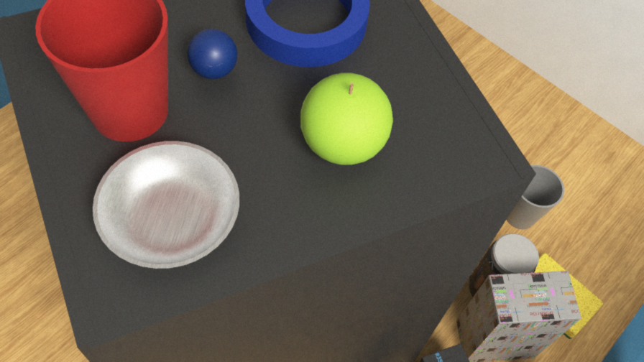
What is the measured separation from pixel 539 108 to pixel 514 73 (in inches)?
3.37

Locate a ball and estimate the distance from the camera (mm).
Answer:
[212,54], 529 mm

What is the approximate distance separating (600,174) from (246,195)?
85.9 centimetres

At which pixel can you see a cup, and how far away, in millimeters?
[108,42], 516 millimeters

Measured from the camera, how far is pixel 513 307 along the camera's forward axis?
0.851 meters

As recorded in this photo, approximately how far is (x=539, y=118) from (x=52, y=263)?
857 millimetres

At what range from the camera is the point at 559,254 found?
1097 millimetres

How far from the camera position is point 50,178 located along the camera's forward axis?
505mm

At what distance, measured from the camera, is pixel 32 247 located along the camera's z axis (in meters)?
1.050

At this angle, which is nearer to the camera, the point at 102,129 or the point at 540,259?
the point at 102,129

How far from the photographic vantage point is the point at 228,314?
0.500m

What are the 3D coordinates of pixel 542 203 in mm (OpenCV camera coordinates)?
(356, 37, 1103)

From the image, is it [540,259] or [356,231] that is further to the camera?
[540,259]

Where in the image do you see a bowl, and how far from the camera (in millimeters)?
[166, 205], 496 millimeters

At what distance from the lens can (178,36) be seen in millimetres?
581

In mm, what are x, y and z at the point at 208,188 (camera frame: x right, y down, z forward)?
(-83, 6, 502)

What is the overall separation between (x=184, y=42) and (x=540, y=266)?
2.309 ft

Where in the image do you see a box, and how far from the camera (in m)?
(517, 315), 0.846 m

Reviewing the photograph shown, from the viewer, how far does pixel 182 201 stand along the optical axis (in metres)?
0.498

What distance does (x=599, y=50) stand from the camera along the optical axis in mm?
1150

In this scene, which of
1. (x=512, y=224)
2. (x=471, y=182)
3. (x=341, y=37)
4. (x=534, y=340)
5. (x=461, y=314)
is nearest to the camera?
(x=471, y=182)
